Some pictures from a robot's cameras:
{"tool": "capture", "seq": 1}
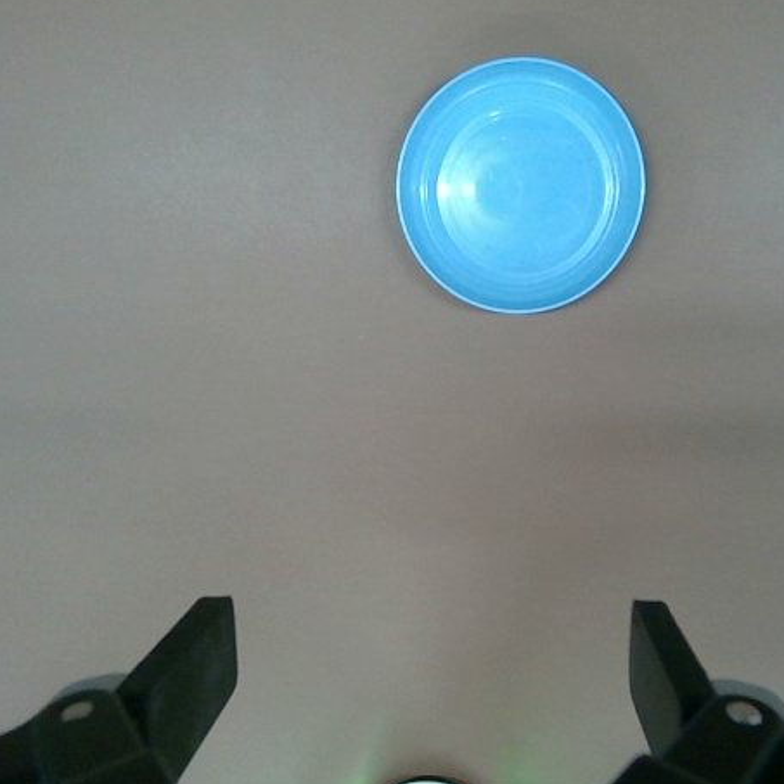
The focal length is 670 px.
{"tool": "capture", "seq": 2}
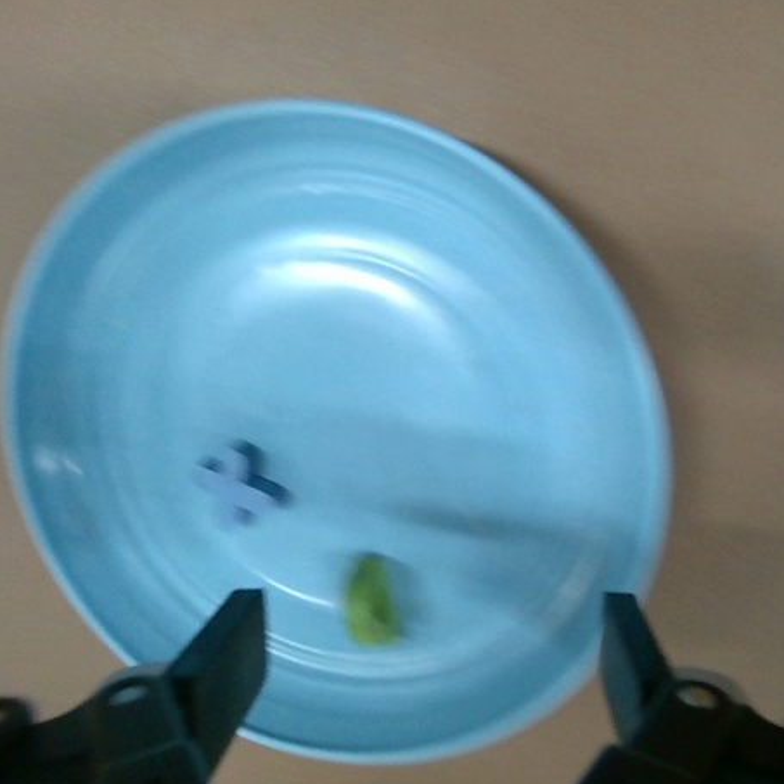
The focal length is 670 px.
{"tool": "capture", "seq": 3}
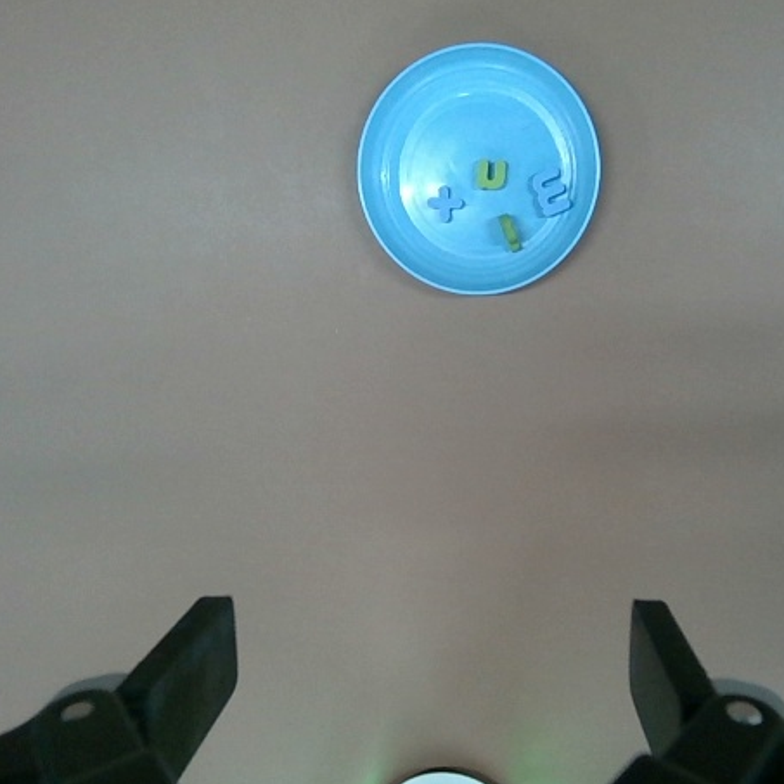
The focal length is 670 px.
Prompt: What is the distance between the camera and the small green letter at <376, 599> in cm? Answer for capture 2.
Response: 21.3

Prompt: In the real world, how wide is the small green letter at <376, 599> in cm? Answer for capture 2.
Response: 1.6

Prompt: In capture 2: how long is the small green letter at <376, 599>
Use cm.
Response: 2.7

